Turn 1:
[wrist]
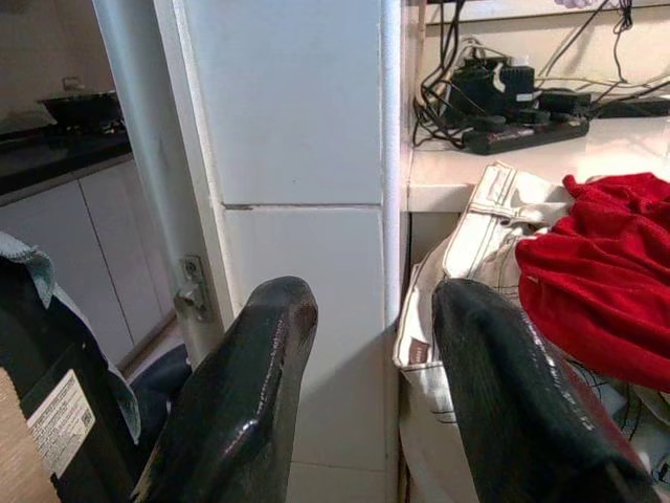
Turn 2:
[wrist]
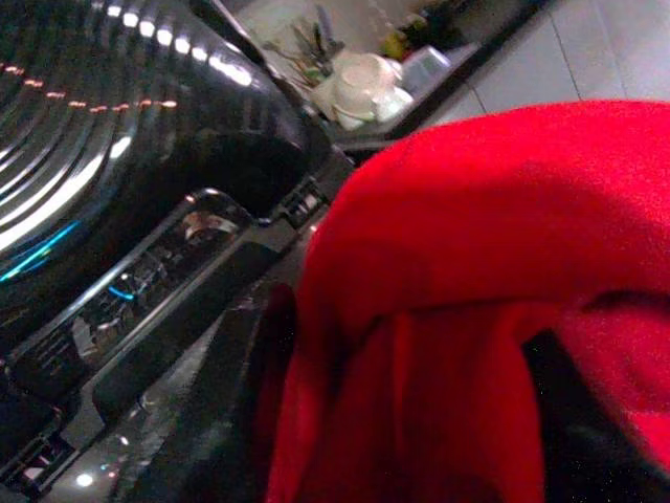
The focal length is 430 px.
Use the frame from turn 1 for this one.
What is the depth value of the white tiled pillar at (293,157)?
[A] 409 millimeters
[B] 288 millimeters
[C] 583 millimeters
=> [B]
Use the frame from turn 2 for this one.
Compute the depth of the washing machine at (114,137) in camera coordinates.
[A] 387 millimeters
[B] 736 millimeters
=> [A]
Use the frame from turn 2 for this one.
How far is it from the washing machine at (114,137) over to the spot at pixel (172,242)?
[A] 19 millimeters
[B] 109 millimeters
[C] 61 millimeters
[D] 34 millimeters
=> [B]
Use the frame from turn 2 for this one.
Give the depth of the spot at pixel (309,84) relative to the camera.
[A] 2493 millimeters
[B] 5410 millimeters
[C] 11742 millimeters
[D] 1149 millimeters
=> [D]
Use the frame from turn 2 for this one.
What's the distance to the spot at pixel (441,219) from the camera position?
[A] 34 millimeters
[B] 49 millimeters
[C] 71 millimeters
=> [C]
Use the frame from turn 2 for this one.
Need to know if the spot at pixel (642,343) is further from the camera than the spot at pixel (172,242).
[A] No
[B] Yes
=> [A]
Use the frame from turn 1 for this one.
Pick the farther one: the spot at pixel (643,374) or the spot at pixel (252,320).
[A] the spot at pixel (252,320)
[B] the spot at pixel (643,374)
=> [B]
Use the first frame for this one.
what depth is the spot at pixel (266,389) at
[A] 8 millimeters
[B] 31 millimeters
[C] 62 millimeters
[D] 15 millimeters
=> [C]
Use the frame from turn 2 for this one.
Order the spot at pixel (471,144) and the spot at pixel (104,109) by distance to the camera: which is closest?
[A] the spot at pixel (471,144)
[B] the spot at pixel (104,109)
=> [A]
